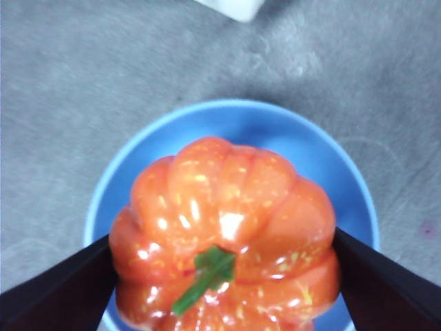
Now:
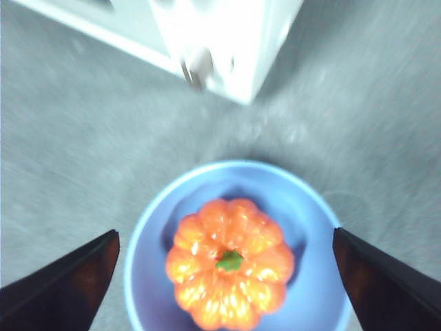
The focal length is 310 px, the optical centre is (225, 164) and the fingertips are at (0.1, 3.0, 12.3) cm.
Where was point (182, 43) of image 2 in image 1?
out of view
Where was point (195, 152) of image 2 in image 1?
[176, 87]
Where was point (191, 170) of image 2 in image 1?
[172, 112]
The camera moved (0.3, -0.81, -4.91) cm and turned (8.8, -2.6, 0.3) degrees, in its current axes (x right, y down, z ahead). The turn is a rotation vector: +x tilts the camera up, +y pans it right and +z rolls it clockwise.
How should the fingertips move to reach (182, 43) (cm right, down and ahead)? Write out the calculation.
In image 1: out of view, so can't triangulate
Depth by eye ≈ 18.1 cm
Right of the camera = (x − centre x) × depth / focal length = (182 − 225) × 18.1 / 310 = -2.5 cm
Down from the camera = (y − centre y) × depth / focal length = (43 − 164) × 18.1 / 310 = -7.1 cm
From the fingertips = (right, down, depth) − fingertips = (-2.5, -7.1, 18.1) − (0.1, 3.0, 12.3) = (-2.6, -10.1, 5.8) cm
Would the fingertips close on that exact spot? no
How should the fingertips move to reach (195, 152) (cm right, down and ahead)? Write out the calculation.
In image 1: (176, 87)
Lens distortion: small
Corrected for the turn = (176, 87) rotated by (-8.8, 2.6, -0.3) degrees = (191, 137)
Shift in y = 137 − 152 = -15 px
Pixels from centre = 137 − 164 = -27 px
Depth = (focal length × move down − pixels from centre × move ahead) / shift = (310 × (-0.81) − (-27) × (-4.91)) / (-15) = (-251.1 − 132.57) / (-15) = -383.67 / (-15) = 25.6 cm
Right of the camera = (x − centre x) × depth / focal length = (195 − 225) × 25.6 / 310 = -2.5 cm
Down from the camera = (y − centre y) × depth / focal length = (152 − 164) × 25.6 / 310 = -1.0 cm
From the fingertips = (right, down, depth) − fingertips = (-2.5, -1.0, 25.6) − (0.1, 3.0, 12.3) = (-2.6, -4.0, 13.3) cm
Would the fingertips close on that exact spot? no
